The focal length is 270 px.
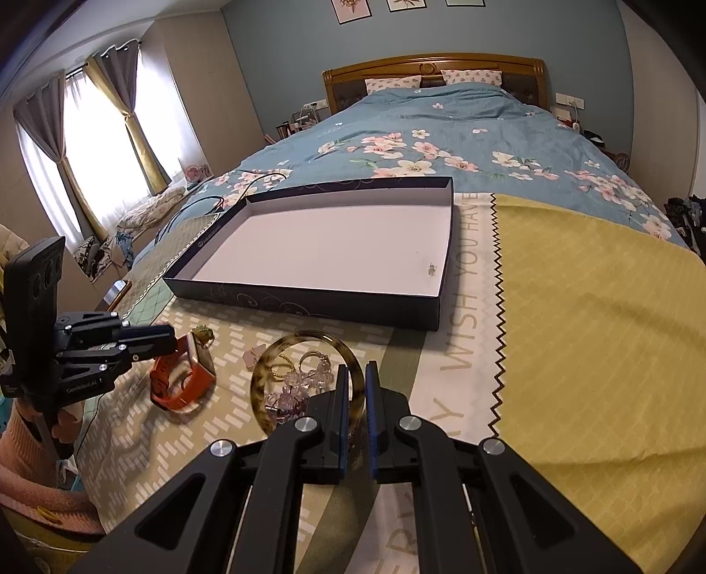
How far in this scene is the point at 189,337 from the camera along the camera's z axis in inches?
7.12

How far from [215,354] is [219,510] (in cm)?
17.7

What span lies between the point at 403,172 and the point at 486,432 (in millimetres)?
528

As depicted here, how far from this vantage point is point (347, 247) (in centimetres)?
25.9

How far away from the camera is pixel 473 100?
117.4 centimetres

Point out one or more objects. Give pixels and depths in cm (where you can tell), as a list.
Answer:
- purple beads (305, 380): 15.8 cm
- tortoiseshell bangle (265, 375)

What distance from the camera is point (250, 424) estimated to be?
15.3 centimetres

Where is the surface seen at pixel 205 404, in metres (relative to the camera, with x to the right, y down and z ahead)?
(-0.110, 0.073, 0.170)

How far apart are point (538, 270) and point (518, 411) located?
0.403ft

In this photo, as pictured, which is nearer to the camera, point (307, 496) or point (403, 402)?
point (403, 402)

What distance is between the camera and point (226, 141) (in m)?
2.061

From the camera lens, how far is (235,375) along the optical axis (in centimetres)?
18.3

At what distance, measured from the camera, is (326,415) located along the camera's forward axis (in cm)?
8.5

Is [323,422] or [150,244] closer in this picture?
[323,422]

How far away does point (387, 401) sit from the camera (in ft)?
0.308

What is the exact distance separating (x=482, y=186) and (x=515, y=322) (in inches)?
15.53

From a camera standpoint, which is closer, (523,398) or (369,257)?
(523,398)

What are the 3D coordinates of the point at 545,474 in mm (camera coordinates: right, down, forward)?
(96, 84, 90)
